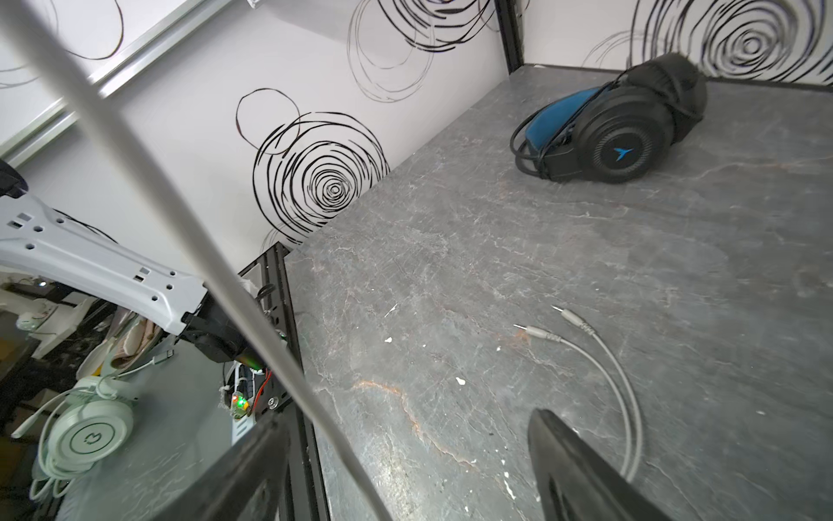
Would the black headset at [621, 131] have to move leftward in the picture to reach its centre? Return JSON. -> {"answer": "yes"}
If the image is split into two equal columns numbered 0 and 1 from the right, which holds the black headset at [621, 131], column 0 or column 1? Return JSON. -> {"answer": "column 0"}
